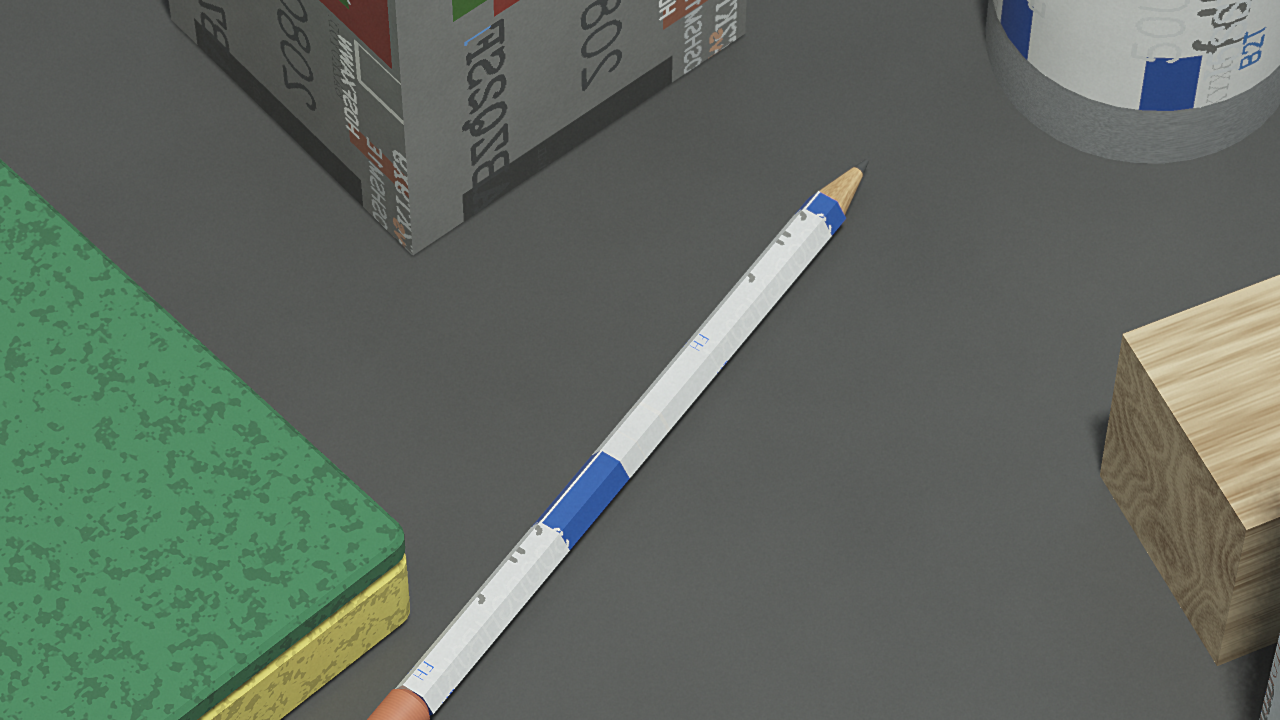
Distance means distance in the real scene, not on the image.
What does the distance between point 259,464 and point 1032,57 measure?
0.159 m

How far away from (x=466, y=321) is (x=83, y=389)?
0.073 metres

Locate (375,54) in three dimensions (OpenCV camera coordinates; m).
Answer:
(-0.044, -0.050, 0.705)

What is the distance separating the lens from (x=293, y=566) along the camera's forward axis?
2.221ft

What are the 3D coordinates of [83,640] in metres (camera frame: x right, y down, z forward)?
(-0.087, 0.044, 0.669)

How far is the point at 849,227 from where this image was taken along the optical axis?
747 mm

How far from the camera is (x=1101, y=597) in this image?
703 mm

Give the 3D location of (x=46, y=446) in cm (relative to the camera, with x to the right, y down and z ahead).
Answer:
(-9.6, 1.4, 69.0)

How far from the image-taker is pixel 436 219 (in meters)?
0.740

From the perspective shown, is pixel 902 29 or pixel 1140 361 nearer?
pixel 1140 361

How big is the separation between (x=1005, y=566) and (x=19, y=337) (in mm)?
167

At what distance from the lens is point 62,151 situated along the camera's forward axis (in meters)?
0.757

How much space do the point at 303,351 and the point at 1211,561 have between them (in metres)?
0.160

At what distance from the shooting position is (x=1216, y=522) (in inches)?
26.51

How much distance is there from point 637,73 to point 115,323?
10.9 centimetres

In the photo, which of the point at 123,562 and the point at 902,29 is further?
the point at 902,29

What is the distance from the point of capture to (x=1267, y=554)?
67.2cm

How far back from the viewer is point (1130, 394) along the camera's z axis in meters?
0.690

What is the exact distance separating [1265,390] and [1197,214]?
0.078 metres

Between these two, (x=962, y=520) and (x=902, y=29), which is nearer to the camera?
(x=962, y=520)

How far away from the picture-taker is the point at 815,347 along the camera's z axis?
0.732m
